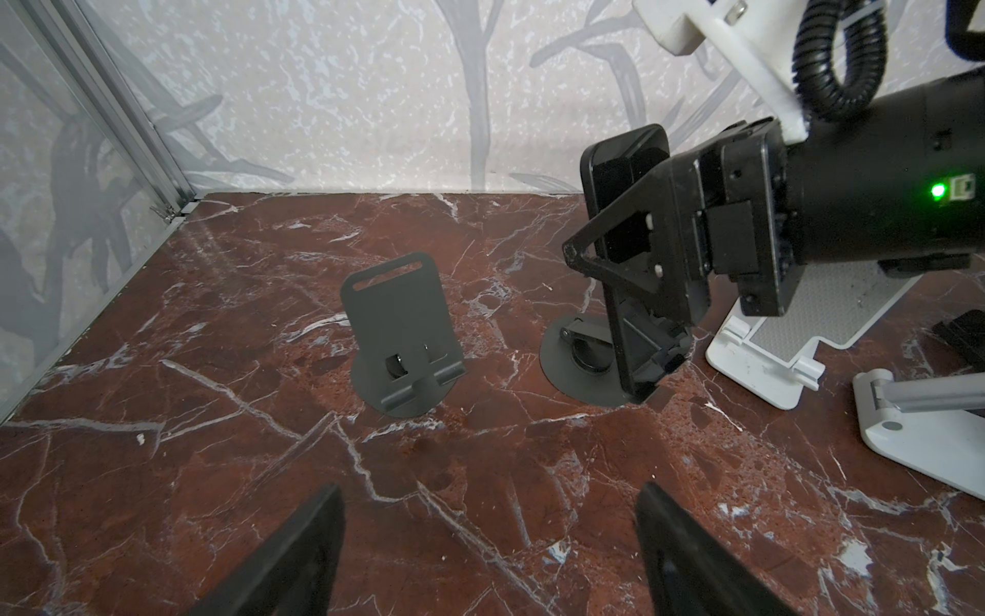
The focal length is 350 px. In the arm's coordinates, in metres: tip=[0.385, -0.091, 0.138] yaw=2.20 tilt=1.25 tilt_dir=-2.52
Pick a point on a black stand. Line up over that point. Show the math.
Black stand: pixel (408, 364)
Going straight down, the gripper lands at: (483, 583)
Offset right in the image ~ -0.050 m
Offset up in the image ~ 0.099 m
Image right, in the arm's axes = (cos(yaw), sin(yaw)) = (cos(2.20), sin(2.20)) = (-0.589, 0.808)
Image up, in the arm's axes = (-sin(yaw), cos(yaw)) = (-0.808, -0.589)
Move = offset right * image right + offset up * image up = -0.050 * (-0.589, 0.808) + 0.099 * (-0.808, -0.589) = (-0.051, -0.099) m
New position = tip + move = (0.385, -0.091) + (-0.051, -0.099) = (0.334, -0.190) m
Length of the move = sqrt((-0.051)**2 + (-0.099)**2) = 0.111 m
Lined up already (within 0.02 m)? 0.111 >= 0.02, so no
